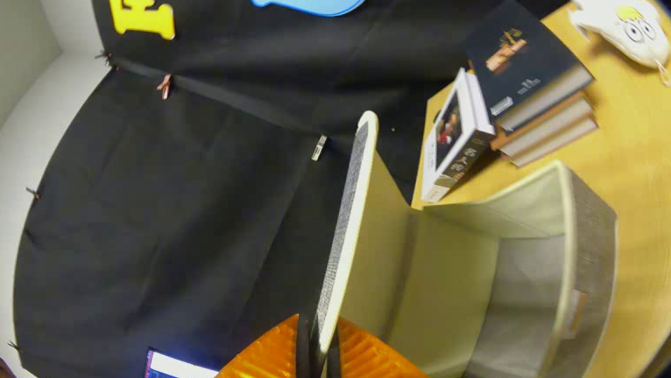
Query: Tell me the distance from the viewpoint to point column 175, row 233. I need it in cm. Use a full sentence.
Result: The camera is separated from point column 175, row 233 by 86.6 centimeters.
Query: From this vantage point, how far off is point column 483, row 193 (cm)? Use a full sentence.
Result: The camera sees point column 483, row 193 at a depth of 47.6 centimeters.
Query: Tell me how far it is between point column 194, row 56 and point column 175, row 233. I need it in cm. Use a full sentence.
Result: A string stretched from point column 194, row 56 to point column 175, row 233 would measure 72.1 centimeters.
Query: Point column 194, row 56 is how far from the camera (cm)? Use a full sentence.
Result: Measured from the camera, point column 194, row 56 is 83.0 centimeters away.
